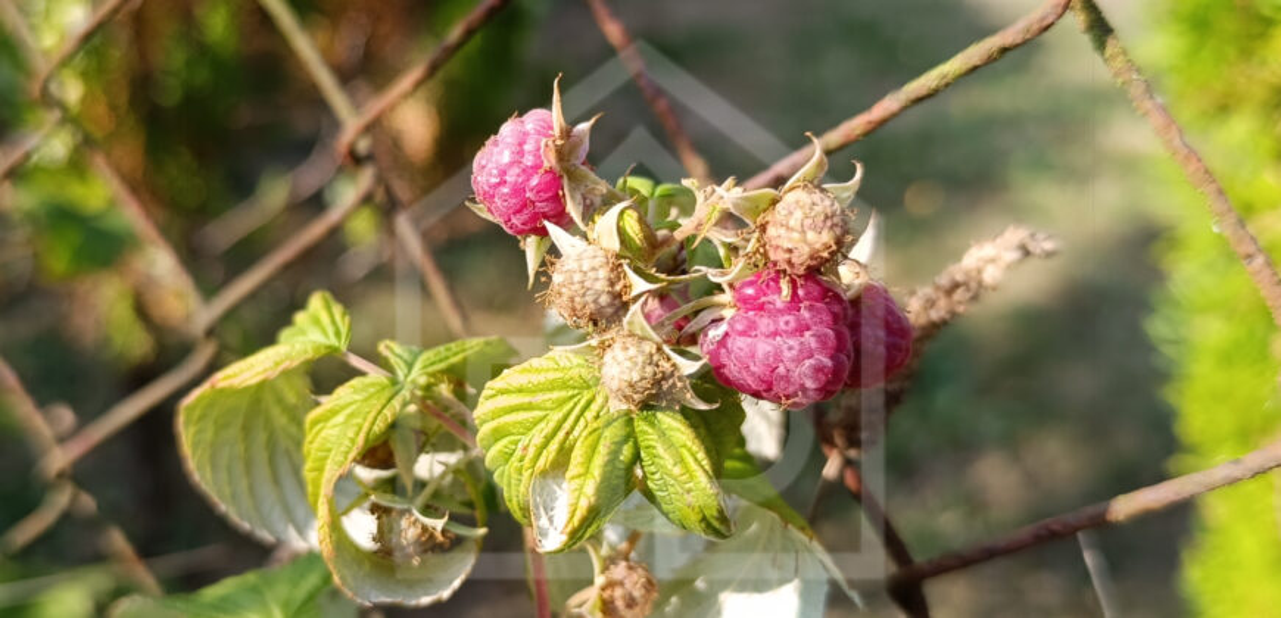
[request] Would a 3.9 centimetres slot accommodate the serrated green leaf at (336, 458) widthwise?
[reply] Yes.
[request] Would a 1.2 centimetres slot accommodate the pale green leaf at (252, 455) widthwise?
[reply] No.
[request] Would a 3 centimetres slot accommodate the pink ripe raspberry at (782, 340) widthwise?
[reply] Yes.
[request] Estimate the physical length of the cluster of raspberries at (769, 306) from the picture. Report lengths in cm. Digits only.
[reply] 5.4
